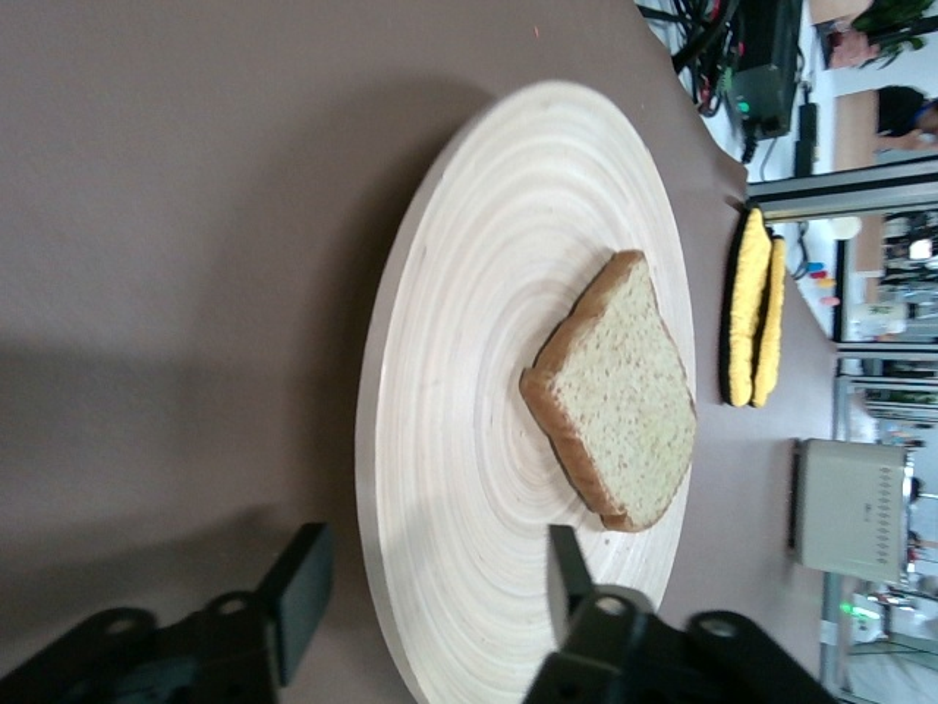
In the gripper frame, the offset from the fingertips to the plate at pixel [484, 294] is 1.5 cm to the right, 8.2 cm up and 8.5 cm forward.
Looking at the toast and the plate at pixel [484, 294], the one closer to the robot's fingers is the plate.
